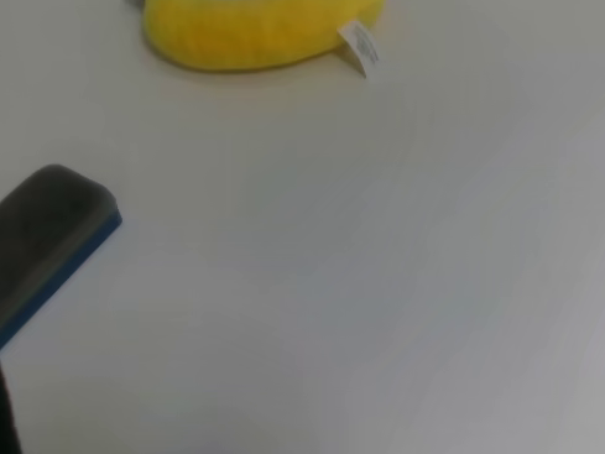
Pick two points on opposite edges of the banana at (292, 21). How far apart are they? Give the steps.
True span ≈ 15.2 cm
Opposite edges: (144, 30), (379, 16)
Span in pixels = √((379 - 144)² + (30 - 16)²) = 235 px
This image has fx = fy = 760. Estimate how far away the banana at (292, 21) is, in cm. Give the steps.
Distance = focal length × true span / span in pixels = 760 × 15.2 / 235 = 49.2 cm
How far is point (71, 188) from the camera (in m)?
0.419
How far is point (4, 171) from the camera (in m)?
0.451
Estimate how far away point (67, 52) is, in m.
0.508
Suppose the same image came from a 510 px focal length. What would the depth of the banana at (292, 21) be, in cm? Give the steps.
Distance = focal length × true span / span in pixels = 510 × 15.2 / 235 = 33.0 cm
